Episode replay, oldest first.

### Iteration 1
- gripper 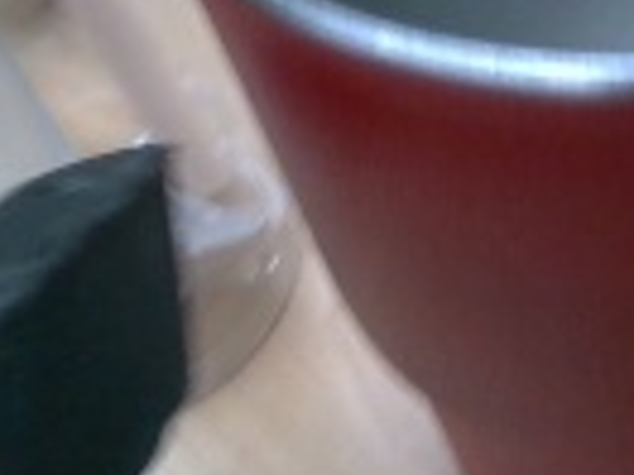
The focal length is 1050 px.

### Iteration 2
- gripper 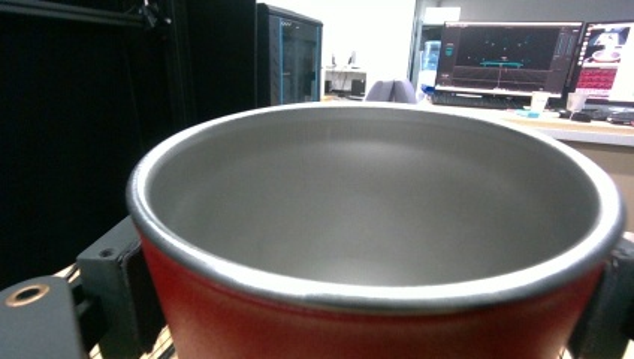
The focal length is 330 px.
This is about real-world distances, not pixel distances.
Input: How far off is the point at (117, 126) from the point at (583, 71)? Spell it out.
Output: Two thousand seventy-four millimetres
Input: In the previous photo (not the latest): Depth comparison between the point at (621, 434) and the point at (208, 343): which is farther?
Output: The point at (208, 343)
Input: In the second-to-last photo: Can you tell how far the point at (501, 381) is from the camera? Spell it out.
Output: Ninety-four millimetres
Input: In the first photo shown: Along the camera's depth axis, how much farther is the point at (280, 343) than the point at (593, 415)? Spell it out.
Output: One hundred eighteen millimetres
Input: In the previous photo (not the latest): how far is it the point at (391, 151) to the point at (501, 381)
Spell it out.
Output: Thirty-two millimetres
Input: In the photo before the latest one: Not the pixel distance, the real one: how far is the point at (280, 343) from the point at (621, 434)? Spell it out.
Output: One hundred twenty-two millimetres
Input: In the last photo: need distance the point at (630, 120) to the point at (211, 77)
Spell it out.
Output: One thousand seven hundred seventy-six millimetres
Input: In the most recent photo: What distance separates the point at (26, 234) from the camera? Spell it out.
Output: Nine hundred ninety-three millimetres
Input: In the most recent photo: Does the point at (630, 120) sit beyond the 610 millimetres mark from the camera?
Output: Yes
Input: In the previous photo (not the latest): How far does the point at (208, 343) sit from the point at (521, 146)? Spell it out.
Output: One hundred forty-six millimetres
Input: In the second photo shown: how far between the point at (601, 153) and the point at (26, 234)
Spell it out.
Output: Two thousand forty-two millimetres
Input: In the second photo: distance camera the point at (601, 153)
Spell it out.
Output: One thousand two hundred fifty-eight millimetres
